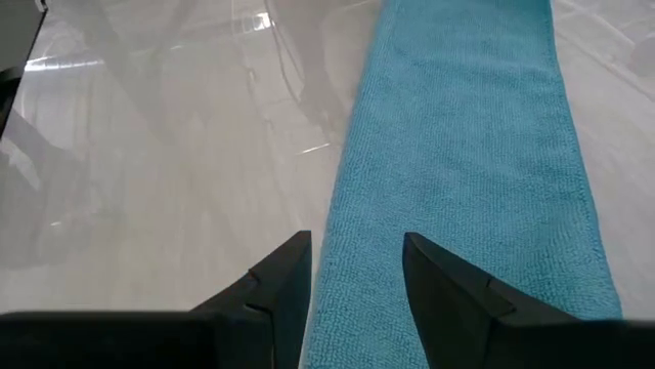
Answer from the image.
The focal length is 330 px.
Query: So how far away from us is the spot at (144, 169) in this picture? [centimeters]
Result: 25 cm.
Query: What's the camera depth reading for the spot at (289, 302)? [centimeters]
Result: 7 cm.
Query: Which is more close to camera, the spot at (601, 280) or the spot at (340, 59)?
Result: The spot at (601, 280).
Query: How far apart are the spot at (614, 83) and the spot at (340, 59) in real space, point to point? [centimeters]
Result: 22 cm.
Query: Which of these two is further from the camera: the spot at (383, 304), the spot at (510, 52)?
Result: The spot at (510, 52).
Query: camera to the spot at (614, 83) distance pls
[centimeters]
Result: 26 cm.
